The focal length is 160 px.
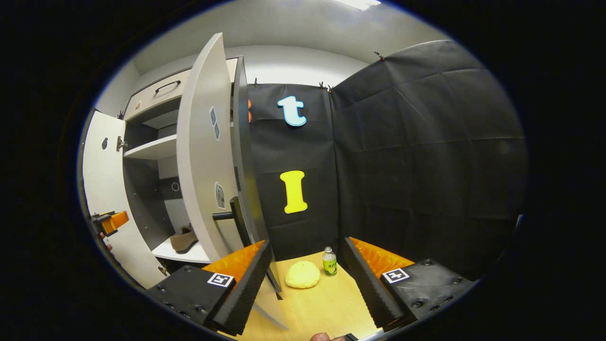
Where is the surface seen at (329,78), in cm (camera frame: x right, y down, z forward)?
(25.2, -106.8, 120.2)

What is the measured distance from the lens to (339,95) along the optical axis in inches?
41.19

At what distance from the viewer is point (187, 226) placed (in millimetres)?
461

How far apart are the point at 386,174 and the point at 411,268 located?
2.672ft

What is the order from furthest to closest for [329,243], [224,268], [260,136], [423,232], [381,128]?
[329,243], [260,136], [381,128], [423,232], [224,268]

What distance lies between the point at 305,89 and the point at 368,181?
0.972m

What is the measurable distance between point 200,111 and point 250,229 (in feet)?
1.112

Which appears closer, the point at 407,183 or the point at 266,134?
the point at 407,183

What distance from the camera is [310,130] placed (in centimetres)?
112.1

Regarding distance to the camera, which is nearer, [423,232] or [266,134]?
[423,232]

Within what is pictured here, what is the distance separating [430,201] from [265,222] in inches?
39.35

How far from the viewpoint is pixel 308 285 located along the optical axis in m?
0.536

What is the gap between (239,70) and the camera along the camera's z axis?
340 mm

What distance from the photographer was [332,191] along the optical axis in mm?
1209

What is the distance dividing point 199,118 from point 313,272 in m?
0.791

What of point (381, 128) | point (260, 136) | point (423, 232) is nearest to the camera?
point (423, 232)

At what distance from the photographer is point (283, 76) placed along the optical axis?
104.0 cm

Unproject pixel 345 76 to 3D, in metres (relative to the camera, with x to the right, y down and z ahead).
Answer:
(0.441, -1.178, 1.269)

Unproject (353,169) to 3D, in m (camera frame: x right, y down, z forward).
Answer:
(0.350, -0.040, 1.039)

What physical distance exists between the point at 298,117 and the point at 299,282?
3.850 ft

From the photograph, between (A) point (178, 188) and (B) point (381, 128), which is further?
(B) point (381, 128)

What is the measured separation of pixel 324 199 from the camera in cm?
118.2

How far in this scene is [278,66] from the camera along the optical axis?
3.343ft
